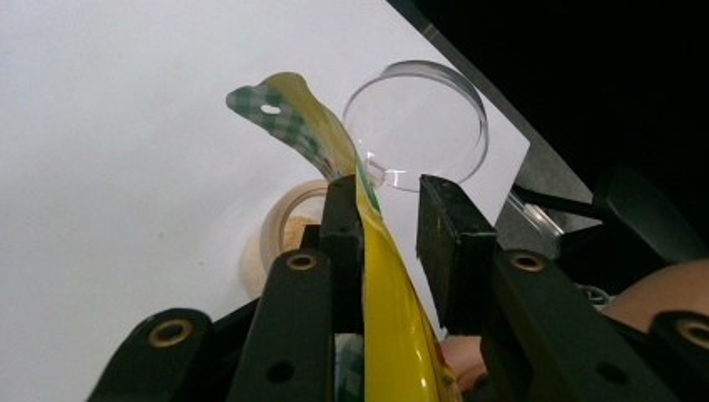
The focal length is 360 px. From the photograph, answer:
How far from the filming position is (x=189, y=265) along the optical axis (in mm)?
262

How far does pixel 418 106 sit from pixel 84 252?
233 millimetres

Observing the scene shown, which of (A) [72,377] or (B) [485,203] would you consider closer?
(A) [72,377]

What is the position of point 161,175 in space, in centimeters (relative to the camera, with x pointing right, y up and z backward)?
(-14.5, 1.9, -27.3)

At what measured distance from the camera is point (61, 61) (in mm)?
267

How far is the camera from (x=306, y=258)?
7.6 cm

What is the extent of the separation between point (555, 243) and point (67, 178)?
154.2cm

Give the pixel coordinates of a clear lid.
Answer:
(418, 124)

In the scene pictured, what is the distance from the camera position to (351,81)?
381mm

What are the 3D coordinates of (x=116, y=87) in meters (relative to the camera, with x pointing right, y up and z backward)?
(-0.183, 0.087, -0.278)

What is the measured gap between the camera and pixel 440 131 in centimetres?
19.4

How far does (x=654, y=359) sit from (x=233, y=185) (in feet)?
0.91

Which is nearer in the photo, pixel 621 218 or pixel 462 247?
pixel 462 247

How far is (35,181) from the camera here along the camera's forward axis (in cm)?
23.8

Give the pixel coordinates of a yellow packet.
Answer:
[385, 327]

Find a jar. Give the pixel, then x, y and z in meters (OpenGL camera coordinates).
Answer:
(280, 230), at (-0.041, -0.017, -0.205)

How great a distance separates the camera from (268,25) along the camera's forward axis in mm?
357

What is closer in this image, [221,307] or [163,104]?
[221,307]

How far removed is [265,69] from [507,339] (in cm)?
32.8

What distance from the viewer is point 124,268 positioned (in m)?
0.24
